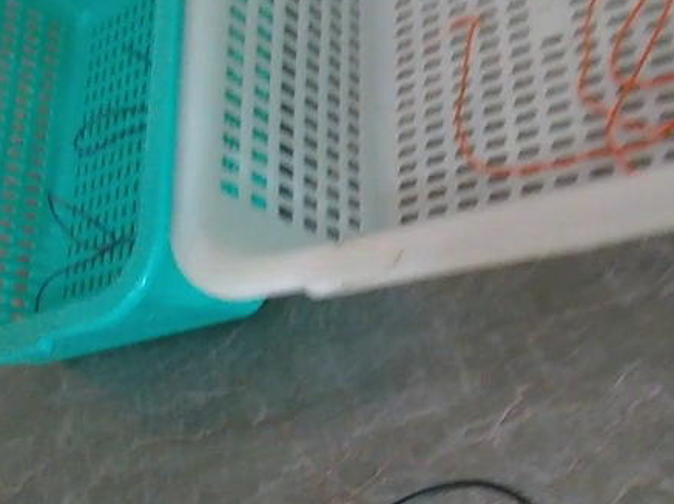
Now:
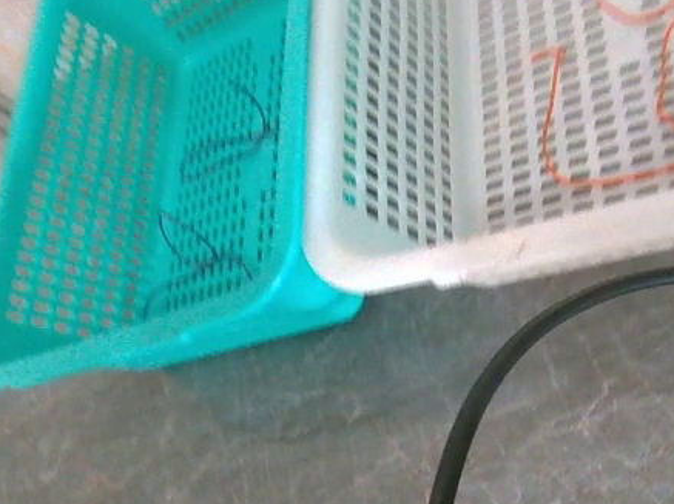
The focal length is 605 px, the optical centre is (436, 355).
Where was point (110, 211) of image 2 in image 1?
out of view
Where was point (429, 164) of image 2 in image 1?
[333, 144]
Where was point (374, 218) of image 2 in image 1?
[261, 208]
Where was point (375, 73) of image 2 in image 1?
[266, 42]
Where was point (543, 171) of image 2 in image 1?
[458, 154]
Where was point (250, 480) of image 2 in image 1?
[151, 486]
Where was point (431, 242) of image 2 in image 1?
[330, 235]
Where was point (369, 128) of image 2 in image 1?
[257, 105]
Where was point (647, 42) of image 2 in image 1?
[571, 12]
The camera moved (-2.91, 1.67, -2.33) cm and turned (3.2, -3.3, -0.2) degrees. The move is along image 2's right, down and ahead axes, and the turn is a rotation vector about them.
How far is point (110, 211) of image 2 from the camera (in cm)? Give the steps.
In image 1: out of view, so can't triangulate
Estimated depth ≈ 44.2 cm
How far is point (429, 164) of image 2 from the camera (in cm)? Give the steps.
In image 1: (333, 144)
Lens distortion: small
With the camera's turn undone = (333, 144) rotated by (-3.2, 3.3, 0.2) degrees = (371, 182)
Parallax in x = 371 − 429 = -58 px
Pixels from centre = 371 − 436 = -65 px
Depth = (focal length × move right − pixels from centre × move ahead) / parallax = (605 × (-2.91) − (-65) × (-2.33)) / (-58) = (-1760.55 − 151.45) / (-58) = -1912 / (-58) = 33.0 cm
